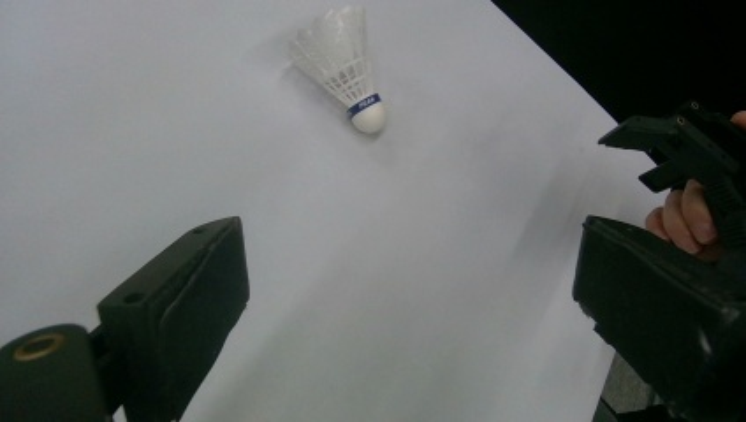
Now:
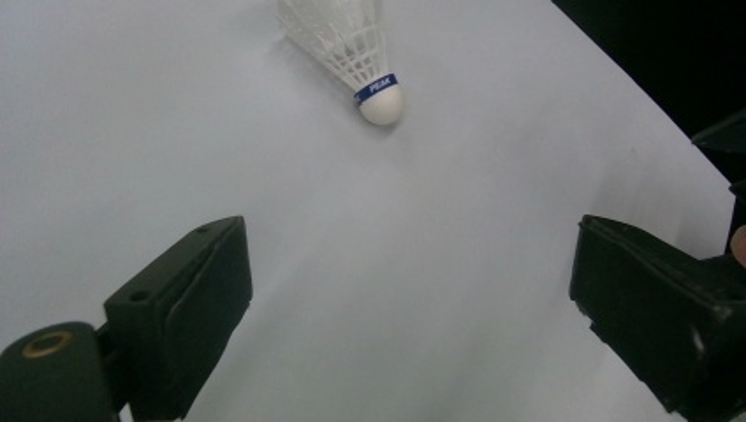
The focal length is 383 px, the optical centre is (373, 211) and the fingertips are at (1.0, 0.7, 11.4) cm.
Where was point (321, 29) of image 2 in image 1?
[320, 61]
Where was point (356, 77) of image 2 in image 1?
[348, 96]
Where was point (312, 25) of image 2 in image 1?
[313, 58]
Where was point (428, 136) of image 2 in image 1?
[407, 141]
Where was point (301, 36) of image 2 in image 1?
[305, 65]
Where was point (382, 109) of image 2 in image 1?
[369, 121]
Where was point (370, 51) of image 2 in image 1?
[359, 77]
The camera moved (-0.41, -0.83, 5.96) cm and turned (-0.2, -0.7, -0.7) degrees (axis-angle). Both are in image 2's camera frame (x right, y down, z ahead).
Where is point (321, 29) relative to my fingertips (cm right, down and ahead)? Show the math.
In image 1: (320, 61)
Lens distortion: small
With the camera's turn undone = (320, 61) rotated by (0.2, 0.7, 0.7) degrees = (327, 59)
Disparity in y = 59 - 29 = 30 px
Pixels from centre = 59 - 211 = -152 px
Depth = (focal length × move down - pixels from centre × move ahead) / disparity = (383 × (-0.83) - (-152) × 5.96) / 30 = (-317.89 - (-905.92)) / 30 = 588.03 / 30 = 19.6 cm
Right of the camera = (x - centre x) × depth / focal length = (321 - 373) × 19.6 / 383 = -2.7 cm
Down from the camera = (y - centre y) × depth / focal length = (29 - 211) × 19.6 / 383 = -9.3 cm
Offset = (right, down, depth) - fingertips = (-2.7, -9.3, 19.6) - (1.0, 0.7, 11.4) = (-3.7, -10.0, 8.2) cm
Between the fingers? no
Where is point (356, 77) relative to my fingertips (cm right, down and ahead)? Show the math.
In image 1: (348, 96)
Lens distortion: small, but the point shifts too little to triangulate reliably
Depth by eye ≈ 20.5 cm
Right of the camera = (x - centre x) × depth / focal length = (356 - 373) × 20.5 / 383 = -0.9 cm
Down from the camera = (y - centre y) × depth / focal length = (77 - 211) × 20.5 / 383 = -7.2 cm
Offset = (right, down, depth) - fingertips = (-0.9, -7.2, 20.5) - (1.0, 0.7, 11.4) = (-1.9, -7.9, 9.1) cm
Between the fingers? no
